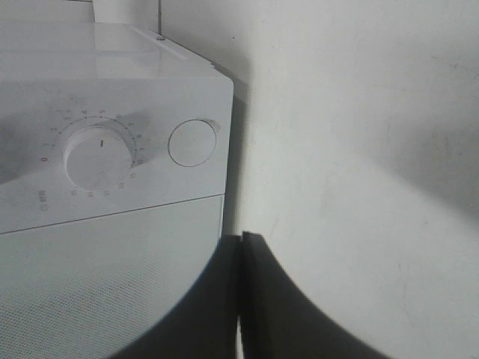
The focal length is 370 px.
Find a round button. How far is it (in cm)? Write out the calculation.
Position in the image: (97, 156)
Opposite edges: (86, 127), (106, 188)
Size in pixels = sqrt((106 - 86)^2 + (188 - 127)^2) = 64 px
True size: about 3.8 cm
Distance = focal length * true size / size in pixels = 370 * 3.8 / 64 = 22.0 cm
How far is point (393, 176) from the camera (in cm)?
16.0
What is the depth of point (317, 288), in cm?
21.8
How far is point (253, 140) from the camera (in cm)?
27.2
